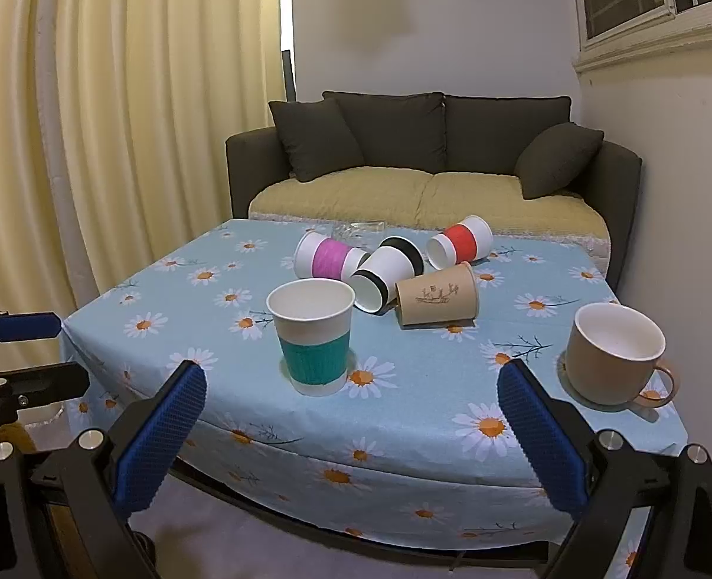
depth at the point at [534, 455]: 0.09 m
the point at [651, 247] distance from lens: 0.72 m
sensor-to-point at [200, 224] distance: 1.32 m
depth separation the point at [575, 251] to the point at [306, 226]: 0.17 m
the point at [200, 224] to the point at [651, 247] straight line: 1.53 m
